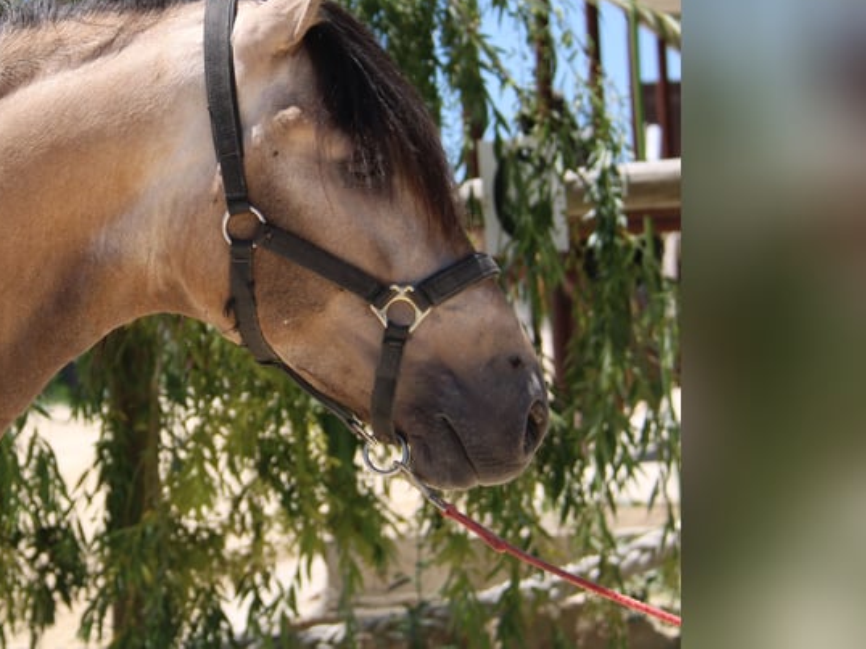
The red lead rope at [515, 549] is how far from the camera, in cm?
185.3 cm from the camera.
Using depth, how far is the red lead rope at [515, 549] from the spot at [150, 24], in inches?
Around 26.0 in, point to point.
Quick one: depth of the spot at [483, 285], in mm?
Maybe 1730 mm.
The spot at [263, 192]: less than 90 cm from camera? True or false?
False
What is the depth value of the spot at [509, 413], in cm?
The depth is 169.7 cm.
